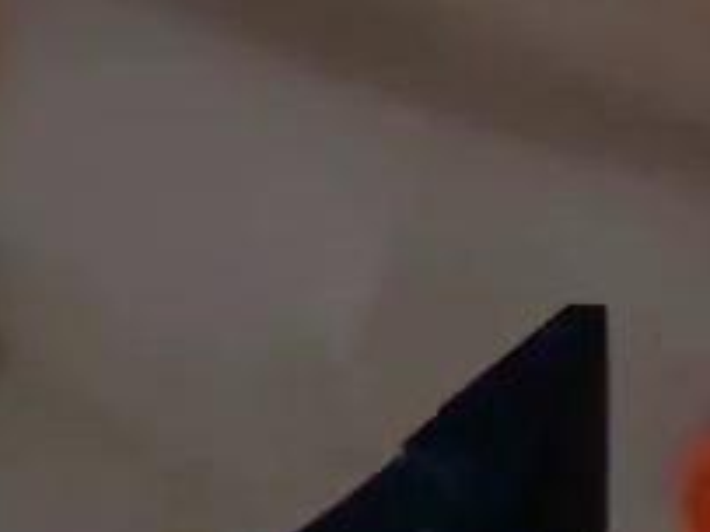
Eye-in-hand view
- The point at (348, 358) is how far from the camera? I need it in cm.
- 31.3 cm
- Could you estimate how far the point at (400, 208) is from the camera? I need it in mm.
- 303 mm
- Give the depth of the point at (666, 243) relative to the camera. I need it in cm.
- 26.7 cm
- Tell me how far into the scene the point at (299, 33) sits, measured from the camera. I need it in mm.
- 315 mm
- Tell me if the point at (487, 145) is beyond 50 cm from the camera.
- no
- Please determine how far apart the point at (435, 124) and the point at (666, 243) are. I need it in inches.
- 2.7 in
